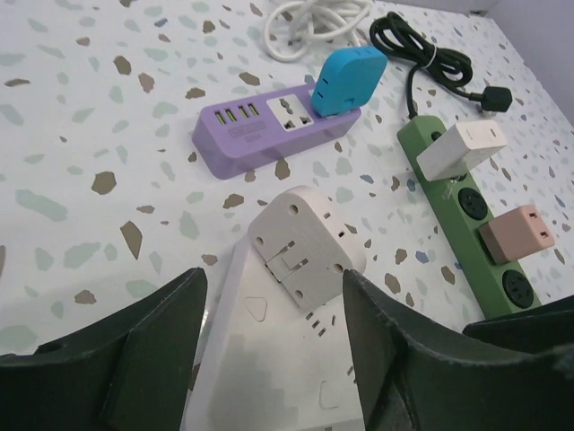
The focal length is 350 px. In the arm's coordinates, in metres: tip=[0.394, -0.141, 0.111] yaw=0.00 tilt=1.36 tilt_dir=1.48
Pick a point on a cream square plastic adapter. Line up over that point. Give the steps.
Cream square plastic adapter: pixel (305, 247)
Spot straight below the gripper: (238, 308)
Offset right in the picture ≈ 0.028 m
Offset up in the picture ≈ 0.029 m
Picture right, in the arm's axes = (cos(yaw), sin(yaw)) = (cos(0.00), sin(0.00)) = (1.000, 0.000)
Picture up, in the arm's axes = (-sin(yaw), cos(yaw)) = (0.000, 1.000)
Move = offset right · picture right + offset up · picture up = 0.028 · (1.000, 0.000) + 0.029 · (0.000, 1.000) = (0.028, 0.029) m
New position = tip + move = (0.394, -0.141) + (0.028, 0.029) = (0.422, -0.112) m
Length of the move = √(0.028² + 0.029²) = 0.040 m
Already lined up (within 0.02 m)? 0.040 ≥ 0.02, so no
